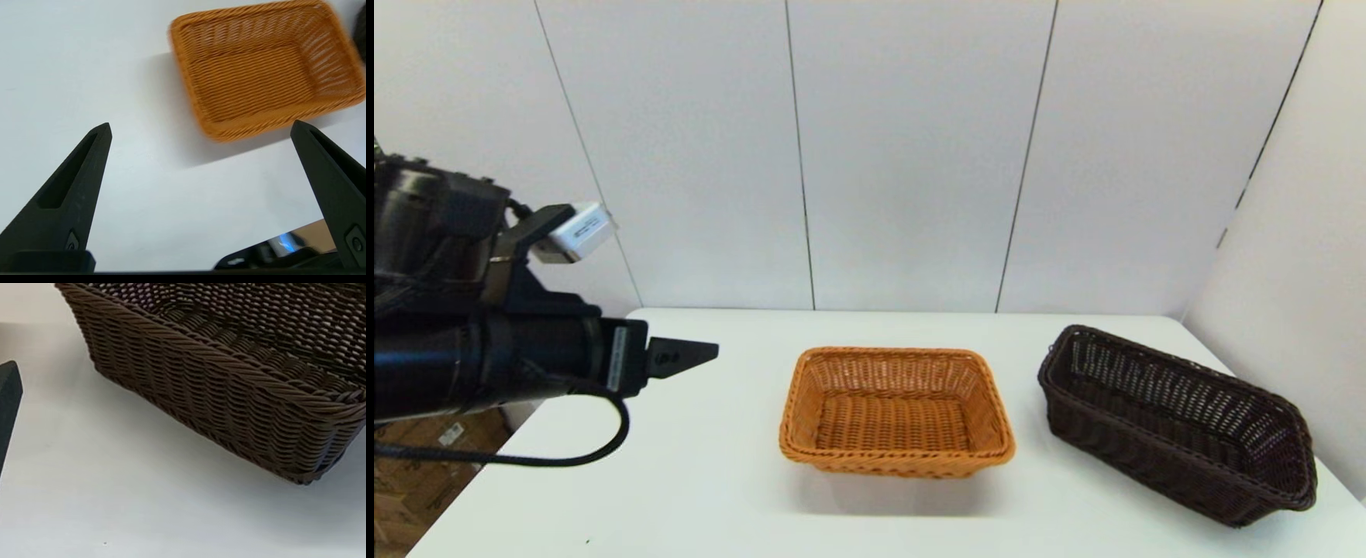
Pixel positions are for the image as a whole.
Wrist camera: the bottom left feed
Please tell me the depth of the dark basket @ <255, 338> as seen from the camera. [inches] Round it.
I'd estimate 19 in.

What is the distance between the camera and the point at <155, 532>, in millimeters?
319 mm from the camera.

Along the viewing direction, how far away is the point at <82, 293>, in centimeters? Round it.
The depth is 38 cm.

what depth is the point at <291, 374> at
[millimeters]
445 mm or so.

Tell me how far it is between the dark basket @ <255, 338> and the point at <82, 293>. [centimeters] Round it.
It comes to 19 cm.

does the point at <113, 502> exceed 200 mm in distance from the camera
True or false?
true

